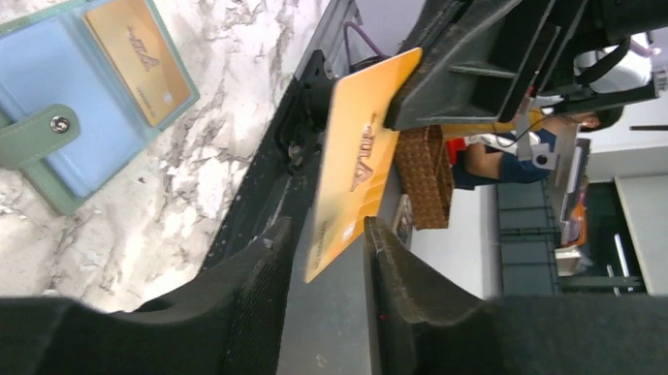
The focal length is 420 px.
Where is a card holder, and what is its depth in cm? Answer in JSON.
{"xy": [31, 75], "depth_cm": 23.2}
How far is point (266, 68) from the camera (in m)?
0.486
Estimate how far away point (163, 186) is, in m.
0.328
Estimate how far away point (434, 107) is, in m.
0.175
